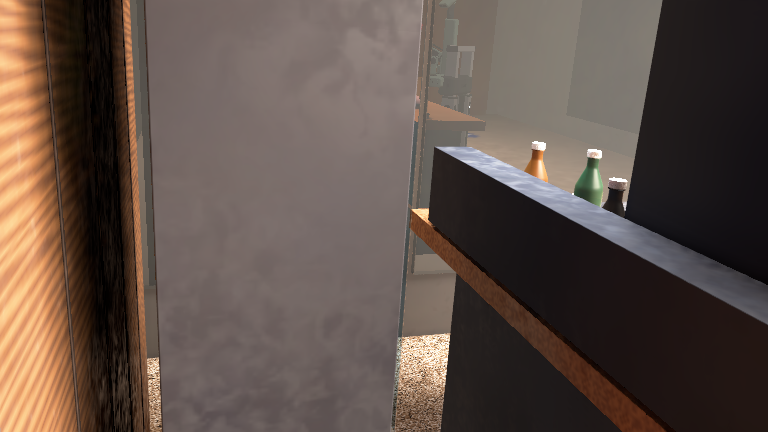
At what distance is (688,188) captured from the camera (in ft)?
3.323

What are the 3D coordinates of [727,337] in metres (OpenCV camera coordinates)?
(0.428, 0.151, 0.796)

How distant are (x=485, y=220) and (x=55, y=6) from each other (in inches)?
38.67

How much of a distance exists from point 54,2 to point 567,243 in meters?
0.857

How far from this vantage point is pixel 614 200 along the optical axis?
1.271 m

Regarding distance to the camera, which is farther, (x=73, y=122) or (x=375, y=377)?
(x=73, y=122)

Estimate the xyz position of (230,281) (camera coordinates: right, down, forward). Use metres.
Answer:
(-0.152, 0.065, 0.631)

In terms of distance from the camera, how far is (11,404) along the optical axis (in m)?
0.485

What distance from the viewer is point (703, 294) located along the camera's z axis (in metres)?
0.832

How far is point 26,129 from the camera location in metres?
0.551

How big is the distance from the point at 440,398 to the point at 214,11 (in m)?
2.365

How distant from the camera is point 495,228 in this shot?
4.578ft

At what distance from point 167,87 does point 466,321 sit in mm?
1322

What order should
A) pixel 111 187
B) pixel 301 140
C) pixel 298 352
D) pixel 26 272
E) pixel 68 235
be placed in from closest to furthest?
pixel 26 272, pixel 301 140, pixel 298 352, pixel 68 235, pixel 111 187

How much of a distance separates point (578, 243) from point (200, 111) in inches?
28.96

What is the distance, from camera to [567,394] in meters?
1.284

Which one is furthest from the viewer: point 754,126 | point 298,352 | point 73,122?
point 754,126

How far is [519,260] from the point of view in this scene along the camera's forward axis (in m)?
1.296

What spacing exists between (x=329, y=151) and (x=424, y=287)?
8.448 ft

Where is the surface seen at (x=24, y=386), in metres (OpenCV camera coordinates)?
(-0.295, 0.140, 0.524)

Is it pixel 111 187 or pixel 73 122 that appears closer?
pixel 73 122

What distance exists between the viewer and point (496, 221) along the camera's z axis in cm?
139.0

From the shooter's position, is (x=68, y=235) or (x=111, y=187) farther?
(x=111, y=187)
